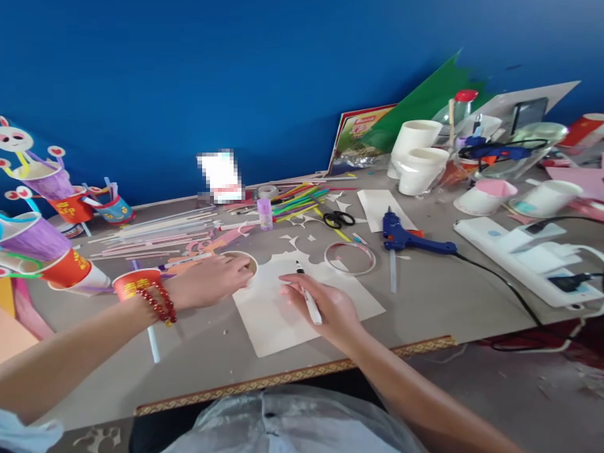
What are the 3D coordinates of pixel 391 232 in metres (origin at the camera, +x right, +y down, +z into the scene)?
(0.157, 0.011, 0.508)

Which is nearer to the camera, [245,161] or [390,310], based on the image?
[390,310]

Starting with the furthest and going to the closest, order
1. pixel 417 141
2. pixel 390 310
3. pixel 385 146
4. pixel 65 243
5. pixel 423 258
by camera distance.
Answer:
pixel 385 146 > pixel 417 141 > pixel 423 258 > pixel 390 310 > pixel 65 243

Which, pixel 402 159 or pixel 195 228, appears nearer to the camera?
pixel 195 228

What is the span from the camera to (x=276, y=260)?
0.47m

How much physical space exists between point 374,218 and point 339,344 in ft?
1.04

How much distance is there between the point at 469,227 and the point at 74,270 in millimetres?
688

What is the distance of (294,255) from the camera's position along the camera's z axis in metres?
0.48

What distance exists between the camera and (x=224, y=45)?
0.48 m

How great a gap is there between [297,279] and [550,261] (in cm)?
35.0

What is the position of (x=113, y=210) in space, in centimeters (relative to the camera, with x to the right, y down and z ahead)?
(-39.9, -4.1, 44.6)

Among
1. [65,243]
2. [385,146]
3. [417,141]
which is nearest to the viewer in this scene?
[65,243]

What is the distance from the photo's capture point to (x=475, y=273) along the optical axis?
1.533 ft

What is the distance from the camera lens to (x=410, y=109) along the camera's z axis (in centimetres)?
54.7

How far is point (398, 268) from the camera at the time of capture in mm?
476

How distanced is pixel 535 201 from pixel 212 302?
0.63 metres

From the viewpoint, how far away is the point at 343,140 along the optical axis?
1.808ft

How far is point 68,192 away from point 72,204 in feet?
0.15

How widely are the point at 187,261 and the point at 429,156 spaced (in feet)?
1.76

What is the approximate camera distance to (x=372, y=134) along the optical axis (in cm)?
57.3

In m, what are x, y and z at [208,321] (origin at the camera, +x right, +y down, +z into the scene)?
(-0.149, 0.199, 0.384)

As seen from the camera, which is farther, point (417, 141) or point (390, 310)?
point (417, 141)

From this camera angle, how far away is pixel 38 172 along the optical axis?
332mm
